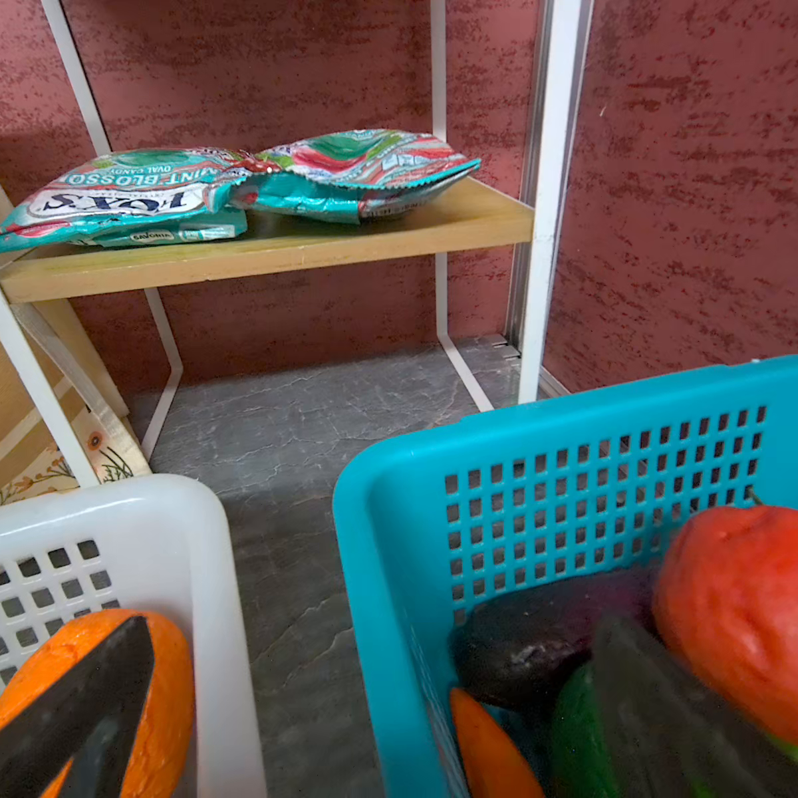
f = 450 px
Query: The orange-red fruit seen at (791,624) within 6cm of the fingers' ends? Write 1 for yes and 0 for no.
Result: 0
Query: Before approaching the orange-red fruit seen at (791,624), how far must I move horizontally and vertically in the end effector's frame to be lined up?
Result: right 13.1cm / down 3.4cm
